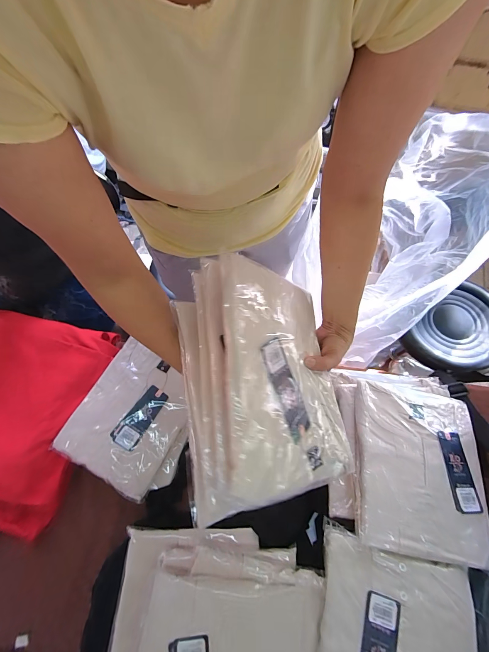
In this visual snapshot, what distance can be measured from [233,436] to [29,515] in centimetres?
52.8

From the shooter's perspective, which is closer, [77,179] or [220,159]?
[77,179]

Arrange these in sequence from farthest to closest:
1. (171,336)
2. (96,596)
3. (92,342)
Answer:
(92,342) → (96,596) → (171,336)

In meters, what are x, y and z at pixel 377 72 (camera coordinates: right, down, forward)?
(0.113, -0.215, 0.234)

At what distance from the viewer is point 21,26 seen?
0.475ft

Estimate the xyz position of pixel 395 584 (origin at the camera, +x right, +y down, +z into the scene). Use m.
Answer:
(0.217, 0.371, 0.396)

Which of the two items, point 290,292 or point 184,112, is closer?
point 184,112

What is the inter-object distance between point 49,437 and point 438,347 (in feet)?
3.283

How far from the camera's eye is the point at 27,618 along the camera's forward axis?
18.54 inches

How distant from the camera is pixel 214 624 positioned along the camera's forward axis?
370 mm

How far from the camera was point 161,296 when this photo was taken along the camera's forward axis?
0.382 meters

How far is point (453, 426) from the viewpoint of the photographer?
0.495 meters

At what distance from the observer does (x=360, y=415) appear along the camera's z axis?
49.7cm

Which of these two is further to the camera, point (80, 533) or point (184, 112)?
point (80, 533)

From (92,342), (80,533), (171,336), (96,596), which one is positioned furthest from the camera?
(92,342)

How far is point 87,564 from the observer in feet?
1.608

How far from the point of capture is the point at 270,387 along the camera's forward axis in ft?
1.007

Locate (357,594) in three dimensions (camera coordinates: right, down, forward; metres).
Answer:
(0.163, 0.388, 0.398)

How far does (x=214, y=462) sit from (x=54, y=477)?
1.440 ft

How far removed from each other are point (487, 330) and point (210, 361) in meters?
0.892

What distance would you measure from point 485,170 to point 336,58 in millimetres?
606

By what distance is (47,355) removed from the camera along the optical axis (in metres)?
0.625

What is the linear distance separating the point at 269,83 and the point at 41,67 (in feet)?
0.500
